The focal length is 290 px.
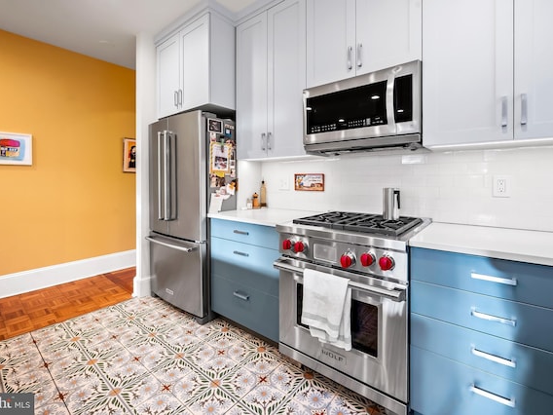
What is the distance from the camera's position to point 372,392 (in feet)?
5.05

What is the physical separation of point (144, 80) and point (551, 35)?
126 inches

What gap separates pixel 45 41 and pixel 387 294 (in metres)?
4.28

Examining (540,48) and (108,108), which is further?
(108,108)

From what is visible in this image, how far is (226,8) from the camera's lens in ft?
8.43

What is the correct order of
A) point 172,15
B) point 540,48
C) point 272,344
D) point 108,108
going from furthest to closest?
point 108,108 > point 172,15 > point 272,344 > point 540,48

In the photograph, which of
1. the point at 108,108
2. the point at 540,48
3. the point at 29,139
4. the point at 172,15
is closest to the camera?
the point at 540,48

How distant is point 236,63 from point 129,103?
2.16 metres

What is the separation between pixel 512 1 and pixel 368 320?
1720 mm

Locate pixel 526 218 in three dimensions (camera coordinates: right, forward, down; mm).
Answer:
(1405, 1638, 63)

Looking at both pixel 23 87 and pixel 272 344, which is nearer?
pixel 272 344

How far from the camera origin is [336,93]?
197 centimetres

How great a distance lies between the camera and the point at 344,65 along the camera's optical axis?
1.98m

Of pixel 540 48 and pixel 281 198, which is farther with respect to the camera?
pixel 281 198

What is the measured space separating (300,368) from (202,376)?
24.8 inches

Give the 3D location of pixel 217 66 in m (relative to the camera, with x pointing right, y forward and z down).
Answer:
(-0.51, 2.56, -1.23)

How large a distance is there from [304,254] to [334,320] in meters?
0.41

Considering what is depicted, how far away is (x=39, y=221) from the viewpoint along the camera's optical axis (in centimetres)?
337

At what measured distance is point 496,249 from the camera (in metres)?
1.20

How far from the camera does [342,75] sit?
1.99 m

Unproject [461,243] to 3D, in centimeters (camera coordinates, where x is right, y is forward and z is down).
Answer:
(84, 132, 16)

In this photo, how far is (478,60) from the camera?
150 centimetres

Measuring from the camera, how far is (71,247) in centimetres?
363
